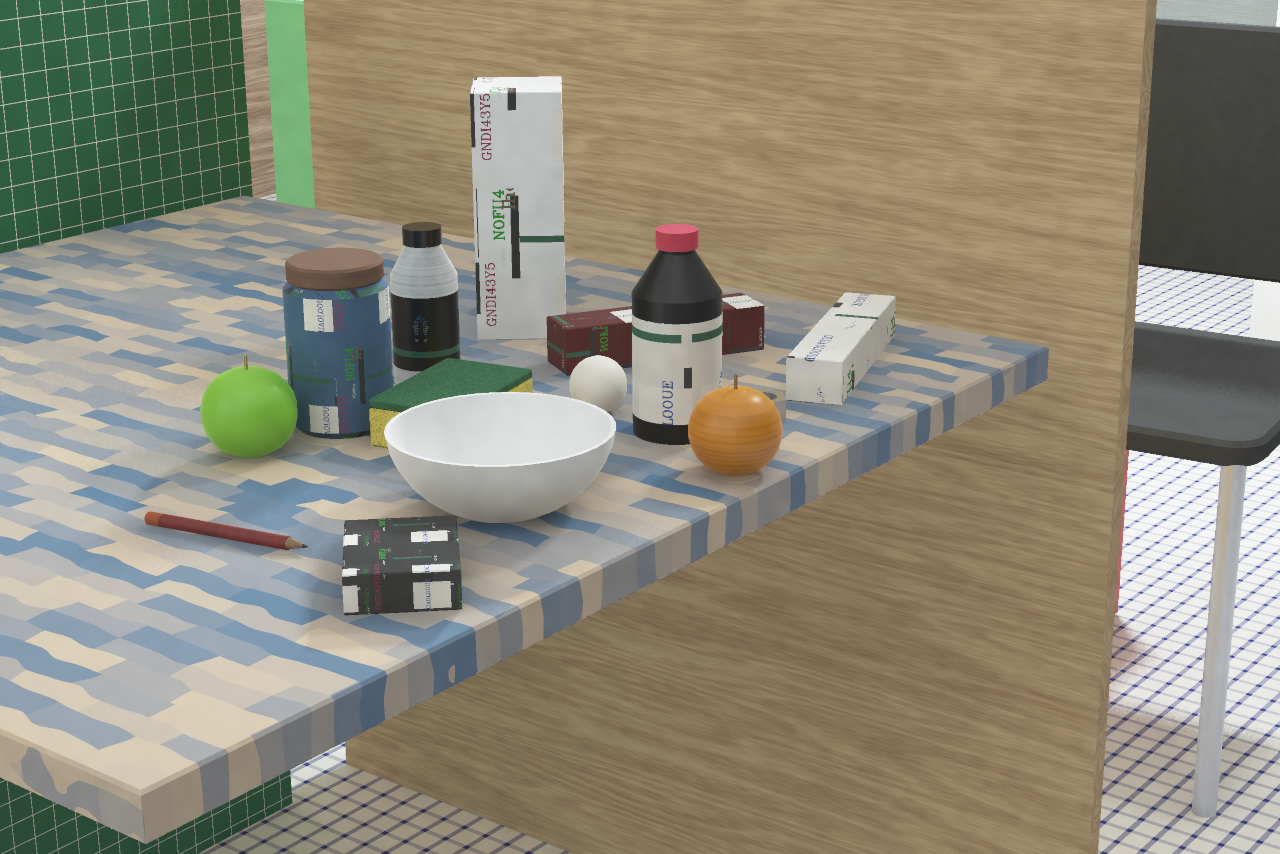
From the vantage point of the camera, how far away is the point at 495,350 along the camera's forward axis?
1.76 meters

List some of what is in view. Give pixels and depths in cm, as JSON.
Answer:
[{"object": "ball", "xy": [598, 382], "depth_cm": 157.7}, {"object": "box", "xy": [401, 565], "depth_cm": 125.9}]

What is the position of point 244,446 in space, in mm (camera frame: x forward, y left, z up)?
(1490, 272, -13)

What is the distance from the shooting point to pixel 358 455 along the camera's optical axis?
4.980 feet

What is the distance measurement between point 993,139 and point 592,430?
1.981ft

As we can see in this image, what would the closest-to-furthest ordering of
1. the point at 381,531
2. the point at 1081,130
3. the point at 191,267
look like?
the point at 381,531 → the point at 1081,130 → the point at 191,267

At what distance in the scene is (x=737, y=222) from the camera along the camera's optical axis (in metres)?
2.07

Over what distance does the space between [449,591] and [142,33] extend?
1.10 metres

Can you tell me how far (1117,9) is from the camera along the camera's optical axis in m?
1.77

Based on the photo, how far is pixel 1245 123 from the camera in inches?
104.34

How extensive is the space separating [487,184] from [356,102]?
0.64 m

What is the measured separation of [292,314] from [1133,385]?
1.32 meters

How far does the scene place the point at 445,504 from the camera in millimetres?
1370

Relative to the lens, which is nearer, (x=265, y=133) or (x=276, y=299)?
(x=276, y=299)

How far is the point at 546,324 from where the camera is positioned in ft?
5.85

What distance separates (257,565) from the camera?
1.33m

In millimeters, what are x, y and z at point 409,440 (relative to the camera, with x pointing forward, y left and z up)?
(1435, 153, -9)

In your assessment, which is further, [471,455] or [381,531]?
[471,455]
